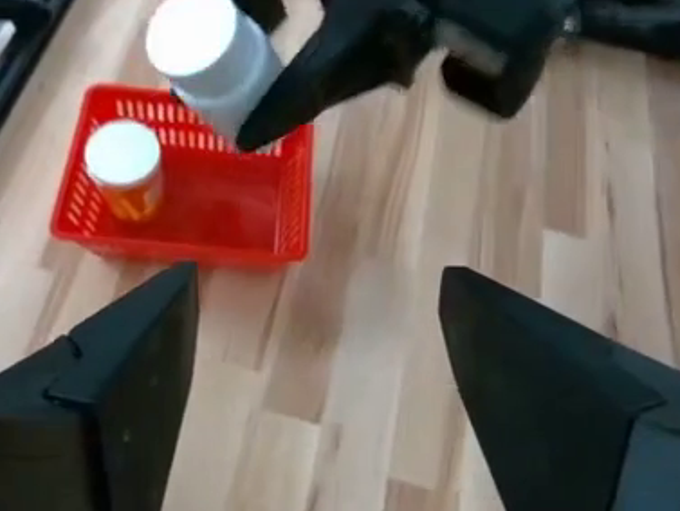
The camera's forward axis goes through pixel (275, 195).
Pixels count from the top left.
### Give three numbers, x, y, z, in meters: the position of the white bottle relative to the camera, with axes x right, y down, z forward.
(-0.021, -0.048, 0.198)

